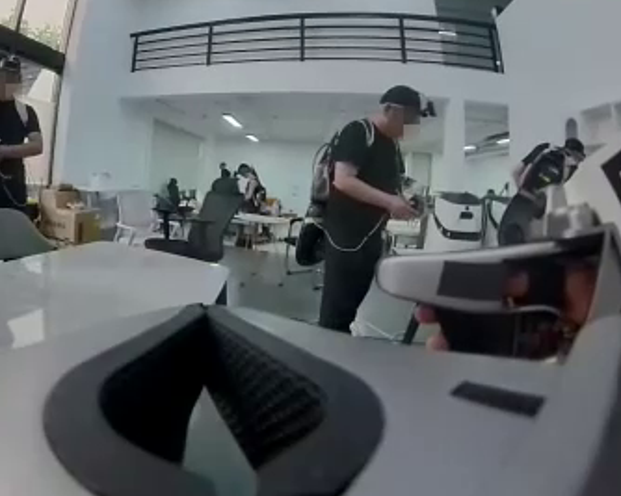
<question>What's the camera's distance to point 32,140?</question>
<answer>1.00 meters</answer>
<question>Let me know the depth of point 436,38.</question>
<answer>3.76 meters</answer>
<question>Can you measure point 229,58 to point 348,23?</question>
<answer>1.98 meters</answer>
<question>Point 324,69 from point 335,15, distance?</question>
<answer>1.01 meters</answer>
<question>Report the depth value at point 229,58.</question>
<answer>3.65 meters</answer>
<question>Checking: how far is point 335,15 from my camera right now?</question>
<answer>3.50 meters</answer>
